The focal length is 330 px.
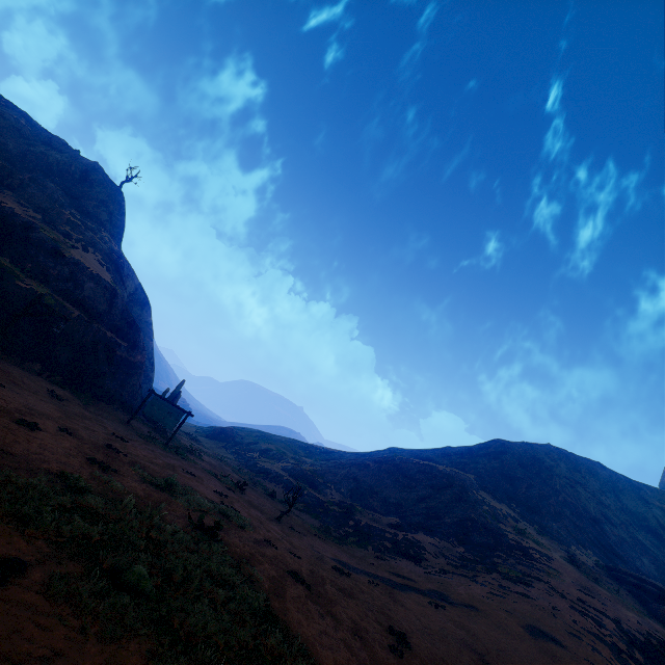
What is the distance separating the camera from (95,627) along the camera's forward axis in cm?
343

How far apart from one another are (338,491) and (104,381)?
75.2 ft

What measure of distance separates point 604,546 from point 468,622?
104 feet

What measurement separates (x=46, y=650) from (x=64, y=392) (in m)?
16.0

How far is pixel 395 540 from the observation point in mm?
22375

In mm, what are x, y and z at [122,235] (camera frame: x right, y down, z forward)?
(-26993, -12464, 42656)

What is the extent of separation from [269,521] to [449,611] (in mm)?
7906

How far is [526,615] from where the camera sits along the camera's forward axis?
48.2 feet

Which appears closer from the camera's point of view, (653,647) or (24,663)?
(24,663)

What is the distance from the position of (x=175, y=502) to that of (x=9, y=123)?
4533 centimetres

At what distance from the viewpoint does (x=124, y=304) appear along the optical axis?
25.7m

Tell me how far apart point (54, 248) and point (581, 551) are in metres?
47.8

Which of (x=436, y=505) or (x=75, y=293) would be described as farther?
(x=436, y=505)

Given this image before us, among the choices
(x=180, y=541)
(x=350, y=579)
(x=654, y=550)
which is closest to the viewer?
(x=180, y=541)

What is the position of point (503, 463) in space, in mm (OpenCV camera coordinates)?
(22297, 17147, 43375)

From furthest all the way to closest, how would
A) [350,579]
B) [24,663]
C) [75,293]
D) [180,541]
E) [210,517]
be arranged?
[75,293], [350,579], [210,517], [180,541], [24,663]

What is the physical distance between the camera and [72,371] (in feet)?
57.6

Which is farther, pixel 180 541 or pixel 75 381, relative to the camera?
pixel 75 381

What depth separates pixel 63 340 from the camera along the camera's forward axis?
17734 millimetres

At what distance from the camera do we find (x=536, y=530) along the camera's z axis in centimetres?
2925

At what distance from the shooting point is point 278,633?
5246 millimetres

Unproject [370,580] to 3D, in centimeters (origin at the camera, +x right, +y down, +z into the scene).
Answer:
(150, 981, 1316)

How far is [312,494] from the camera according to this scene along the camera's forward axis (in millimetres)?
29250
